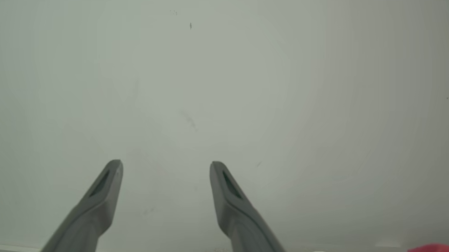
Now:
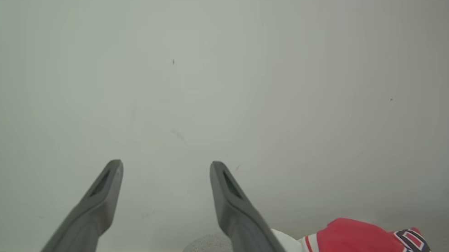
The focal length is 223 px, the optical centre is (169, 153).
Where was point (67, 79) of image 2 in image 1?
[66, 38]
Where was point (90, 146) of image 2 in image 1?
[87, 124]
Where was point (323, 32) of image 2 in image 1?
[388, 9]
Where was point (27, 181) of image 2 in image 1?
[10, 160]
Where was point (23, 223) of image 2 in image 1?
[3, 209]
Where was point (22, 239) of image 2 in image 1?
[0, 228]
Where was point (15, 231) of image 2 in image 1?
out of view
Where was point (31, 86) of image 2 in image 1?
[22, 42]
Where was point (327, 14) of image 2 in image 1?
out of view
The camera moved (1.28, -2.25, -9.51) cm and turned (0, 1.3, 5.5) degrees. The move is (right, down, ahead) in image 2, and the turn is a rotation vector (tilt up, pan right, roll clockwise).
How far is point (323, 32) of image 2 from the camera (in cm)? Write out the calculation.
In image 1: (388, 9)
Lens distortion: too large to triangulate
Depth by eye ≈ 45.6 cm
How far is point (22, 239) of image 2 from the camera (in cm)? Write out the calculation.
In image 1: (0, 228)
Lens distortion: small
Without the rotation = (0, 228) rotated by (0, -1.3, -5.5) degrees = (0, 246)
Disparity in x = 0 - 22 = -22 px
Pixels from centre = 0 - 169 = -169 px
Depth = (focal length × move right - pixels from centre × move ahead) / disparity = (223 × 1.28 - (-169) × (-9.51)) / (-22) = (285.44 - 1607.19) / (-22) = -1321.75 / (-22) = 60.1 cm
